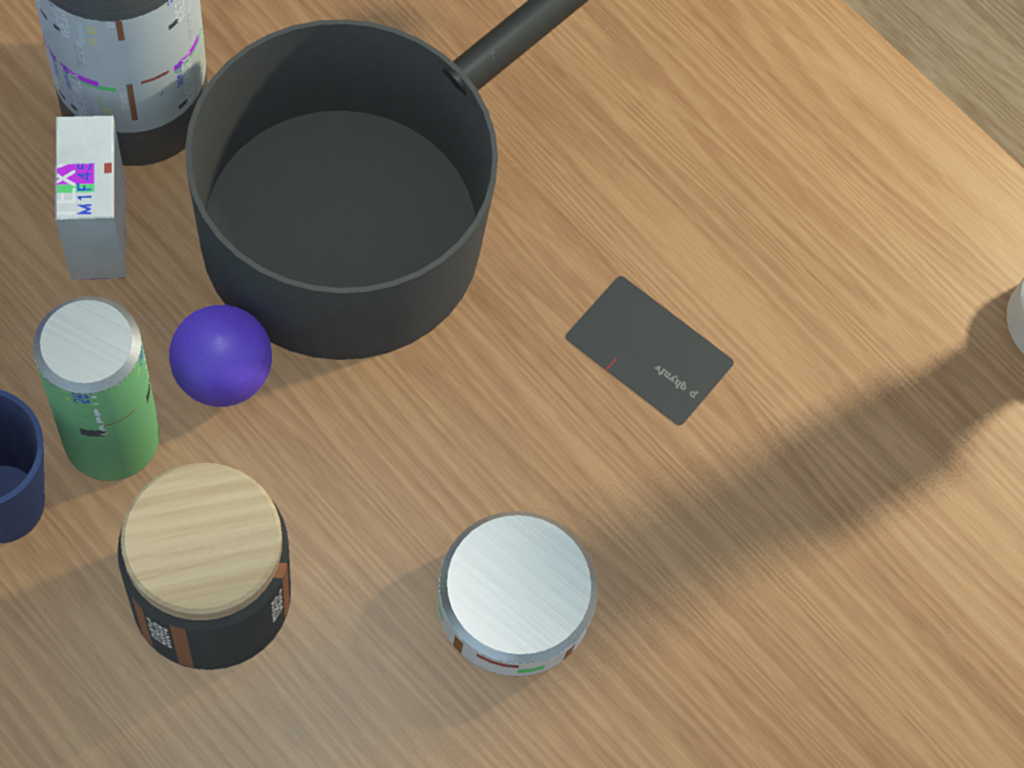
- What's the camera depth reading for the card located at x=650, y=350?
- 117.5 cm
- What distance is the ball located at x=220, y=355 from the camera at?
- 109.3 cm
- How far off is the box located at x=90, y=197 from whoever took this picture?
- 109.7 cm
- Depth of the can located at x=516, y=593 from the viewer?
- 107.5 cm
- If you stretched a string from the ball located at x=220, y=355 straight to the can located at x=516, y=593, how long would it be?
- 20.5 cm
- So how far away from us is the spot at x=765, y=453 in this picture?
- 115.7 cm
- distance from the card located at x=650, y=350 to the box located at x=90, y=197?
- 32.9 cm
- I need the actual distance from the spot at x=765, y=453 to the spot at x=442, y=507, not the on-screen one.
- 18.9 cm
